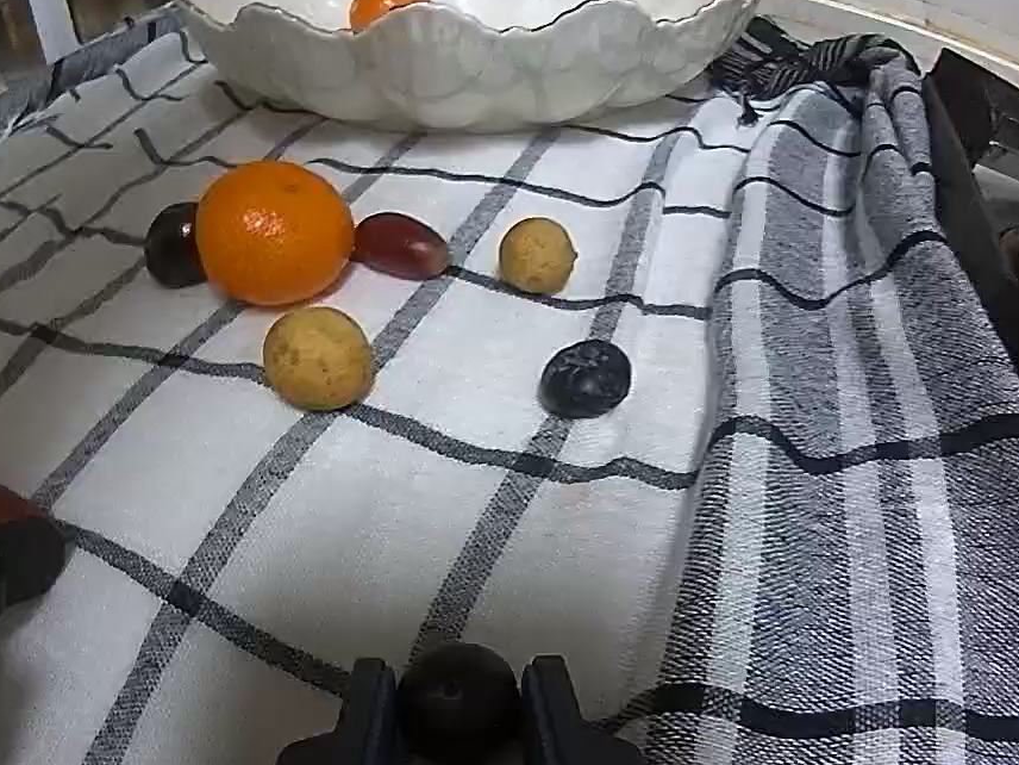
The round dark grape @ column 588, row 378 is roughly 22 millimetres across.
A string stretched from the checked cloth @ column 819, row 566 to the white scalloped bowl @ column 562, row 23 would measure 185 millimetres.
